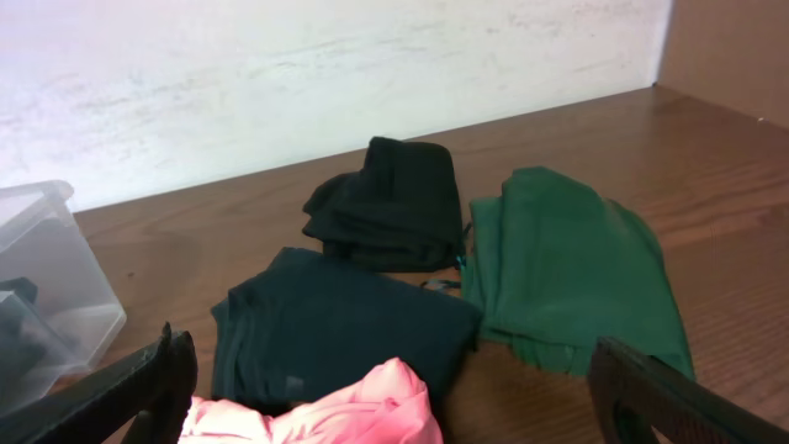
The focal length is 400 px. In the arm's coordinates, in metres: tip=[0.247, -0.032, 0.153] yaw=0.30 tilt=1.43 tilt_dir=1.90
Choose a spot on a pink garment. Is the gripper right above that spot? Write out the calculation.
Pink garment: at (376, 411)
Where the gripper would land: below the image
Error right in the image ~ -0.031 m
Error up in the image ~ 0.060 m
Image right, in the arm's axes = (cos(yaw), sin(yaw)) = (cos(0.30), sin(0.30)) = (0.955, 0.296)
Image up, in the arm's axes = (-sin(yaw), cos(yaw)) = (-0.296, 0.955)
Move = error right * image right + error up * image up = -0.031 * (0.955, 0.296) + 0.060 * (-0.296, 0.955) = (-0.047, 0.048) m
Target = tip + move = (0.247, -0.032) + (-0.047, 0.048) = (0.200, 0.016) m
Distance to move = sqrt((-0.047)**2 + 0.048**2) = 0.067 m
Lined up (within 0.02 m)? 0.067 >= 0.02, so no
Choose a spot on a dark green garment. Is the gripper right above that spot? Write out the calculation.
Dark green garment: at (565, 283)
Where the gripper would land: below the image
Error right in the image ~ 0.092 m
Error up in the image ~ 0.139 m
Image right, in the arm's axes = (cos(yaw), sin(yaw)) = (cos(0.30), sin(0.30)) = (0.955, 0.296)
Image up, in the arm's axes = (-sin(yaw), cos(yaw)) = (-0.296, 0.955)
Move = error right * image right + error up * image up = 0.092 * (0.955, 0.296) + 0.139 * (-0.296, 0.955) = (0.047, 0.160) m
Target = tip + move = (0.247, -0.032) + (0.047, 0.160) = (0.294, 0.128) m
Distance to move = sqrt(0.047**2 + 0.160**2) = 0.167 m
Lined up (within 0.02 m)? 0.167 >= 0.02, so no
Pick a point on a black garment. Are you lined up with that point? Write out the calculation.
Black garment: at (385, 222)
Where the gripper would land: below the image
Error right in the image ~ -0.028 m
Error up in the image ~ 0.226 m
Image right, in the arm's axes = (cos(yaw), sin(yaw)) = (cos(0.30), sin(0.30)) = (0.955, 0.296)
Image up, in the arm's axes = (-sin(yaw), cos(yaw)) = (-0.296, 0.955)
Move = error right * image right + error up * image up = -0.028 * (0.955, 0.296) + 0.226 * (-0.296, 0.955) = (-0.094, 0.208) m
Target = tip + move = (0.247, -0.032) + (-0.094, 0.208) = (0.153, 0.176) m
Distance to move = sqrt((-0.094)**2 + 0.208**2) = 0.228 m
Lined up (within 0.02 m)? 0.228 >= 0.02, so no
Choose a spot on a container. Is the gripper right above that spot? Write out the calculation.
Container: at (62, 310)
Where the gripper would land: below the image
Error right in the image ~ -0.301 m
Error up in the image ~ 0.174 m
Image right, in the arm's axes = (cos(yaw), sin(yaw)) = (cos(0.30), sin(0.30)) = (0.955, 0.296)
Image up, in the arm's axes = (-sin(yaw), cos(yaw)) = (-0.296, 0.955)
Move = error right * image right + error up * image up = -0.301 * (0.955, 0.296) + 0.174 * (-0.296, 0.955) = (-0.339, 0.077) m
Target = tip + move = (0.247, -0.032) + (-0.339, 0.077) = (-0.092, 0.045) m
Distance to move = sqrt((-0.339)**2 + 0.077**2) = 0.348 m
Lined up (within 0.02 m)? 0.348 >= 0.02, so no
